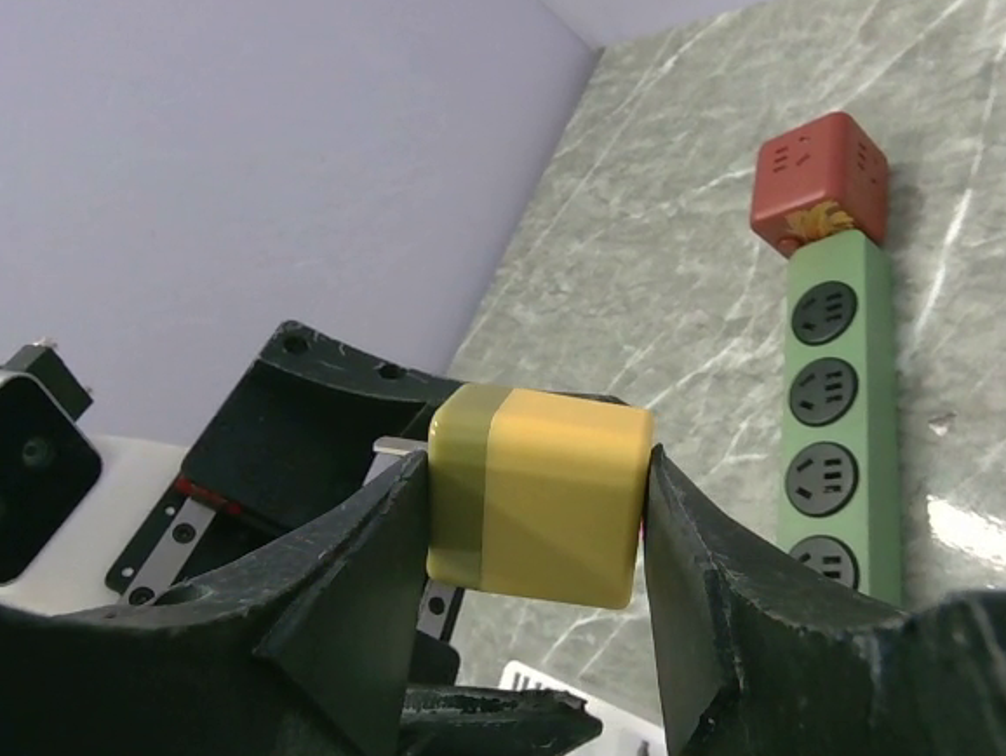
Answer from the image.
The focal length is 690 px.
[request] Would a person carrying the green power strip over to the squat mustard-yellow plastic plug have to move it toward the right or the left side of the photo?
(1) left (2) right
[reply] 1
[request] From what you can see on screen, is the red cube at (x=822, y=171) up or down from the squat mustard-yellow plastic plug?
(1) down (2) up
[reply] 2
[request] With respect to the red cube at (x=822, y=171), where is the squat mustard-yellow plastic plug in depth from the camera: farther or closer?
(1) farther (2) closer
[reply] 2
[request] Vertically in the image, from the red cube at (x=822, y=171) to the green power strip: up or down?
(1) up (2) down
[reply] 2
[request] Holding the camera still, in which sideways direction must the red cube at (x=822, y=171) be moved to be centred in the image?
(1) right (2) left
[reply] 2
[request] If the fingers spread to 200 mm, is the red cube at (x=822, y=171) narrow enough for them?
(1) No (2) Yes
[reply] 2
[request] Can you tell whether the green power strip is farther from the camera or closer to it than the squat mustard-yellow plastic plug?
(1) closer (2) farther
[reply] 2
